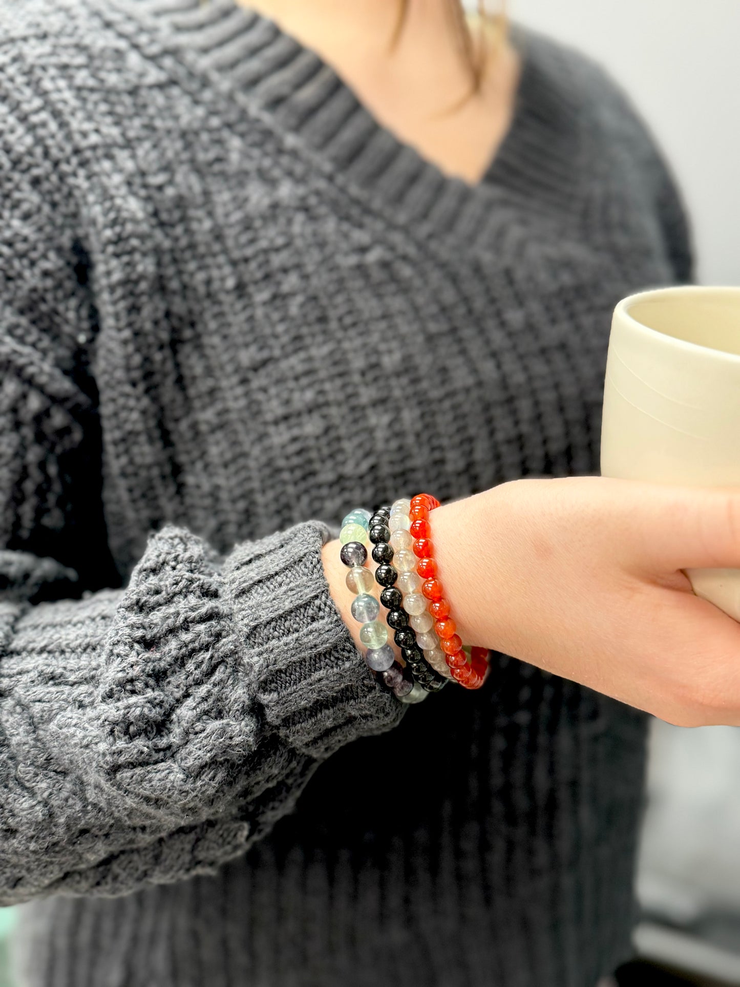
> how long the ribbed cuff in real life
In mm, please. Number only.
68
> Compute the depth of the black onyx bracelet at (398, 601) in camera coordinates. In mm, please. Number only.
321
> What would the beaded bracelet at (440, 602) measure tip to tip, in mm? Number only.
58
